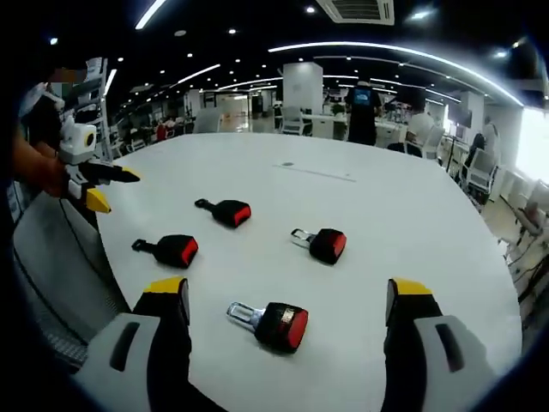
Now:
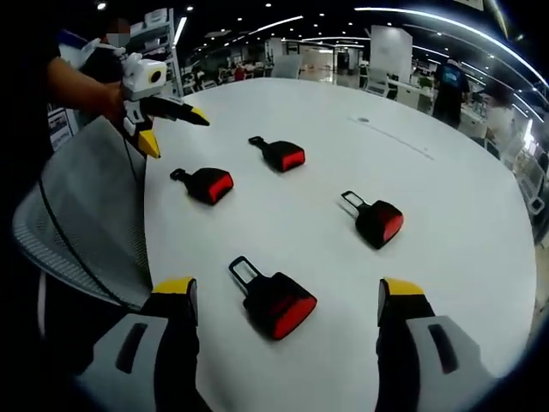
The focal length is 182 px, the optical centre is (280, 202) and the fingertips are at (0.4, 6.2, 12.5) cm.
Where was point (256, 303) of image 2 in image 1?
[263, 331]
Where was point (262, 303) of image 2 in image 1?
[270, 328]
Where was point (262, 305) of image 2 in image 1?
[270, 329]
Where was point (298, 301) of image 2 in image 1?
[297, 315]
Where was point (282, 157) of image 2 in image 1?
[233, 214]
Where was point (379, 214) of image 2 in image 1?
[326, 238]
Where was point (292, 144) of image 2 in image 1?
[236, 201]
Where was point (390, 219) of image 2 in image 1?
[335, 239]
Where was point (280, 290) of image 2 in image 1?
[279, 314]
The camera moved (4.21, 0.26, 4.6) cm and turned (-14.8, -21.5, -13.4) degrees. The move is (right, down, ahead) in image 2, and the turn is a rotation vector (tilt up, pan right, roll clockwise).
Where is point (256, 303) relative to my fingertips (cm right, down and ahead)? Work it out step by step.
Same point in image 1: (263, 331)
Lens distortion: too large to triangulate
Depth ≈ 13.7 cm
Right of the camera ≈ -2.1 cm
Down from the camera ≈ 8.5 cm
From the fingertips = (right, down, depth) - fingertips = (-2.1, 8.5, 13.7) - (0.4, 6.2, 12.5) = (-2.5, 2.3, 1.2) cm
Between the fingers? no
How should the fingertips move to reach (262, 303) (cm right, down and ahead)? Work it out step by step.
Same point in image 1: (270, 328)
Lens distortion: too large to triangulate
Depth ≈ 13.5 cm
Right of the camera ≈ -1.5 cm
Down from the camera ≈ 8.4 cm
From the fingertips = (right, down, depth) - fingertips = (-1.5, 8.4, 13.5) - (0.4, 6.2, 12.5) = (-1.9, 2.2, 1.0) cm
Between the fingers? no
